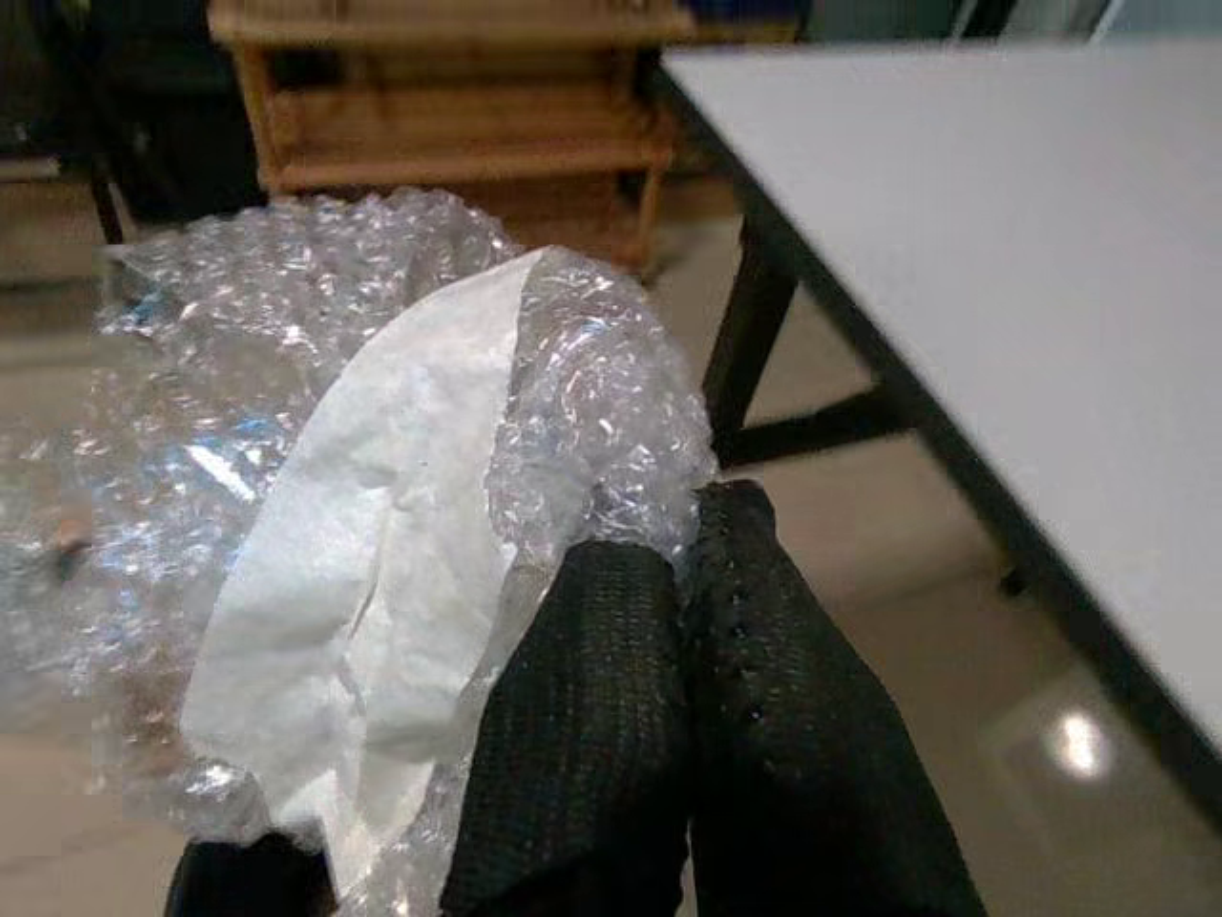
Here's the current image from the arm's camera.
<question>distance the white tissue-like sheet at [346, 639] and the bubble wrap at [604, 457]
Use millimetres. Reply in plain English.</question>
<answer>The estimated distance from the bubble wrap at [604, 457] to the white tissue-like sheet at [346, 639] is 49 millimetres.</answer>
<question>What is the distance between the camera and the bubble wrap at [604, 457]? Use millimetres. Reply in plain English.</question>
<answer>From the lens, the bubble wrap at [604, 457] is about 93 millimetres away.</answer>
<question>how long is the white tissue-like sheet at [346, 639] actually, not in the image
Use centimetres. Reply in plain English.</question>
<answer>The real-world length of the white tissue-like sheet at [346, 639] comes to approximately 8.8 centimetres.</answer>
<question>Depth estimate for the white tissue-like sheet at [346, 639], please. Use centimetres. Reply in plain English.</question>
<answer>In camera coordinates, the white tissue-like sheet at [346, 639] has a depth of 11.1 centimetres.</answer>
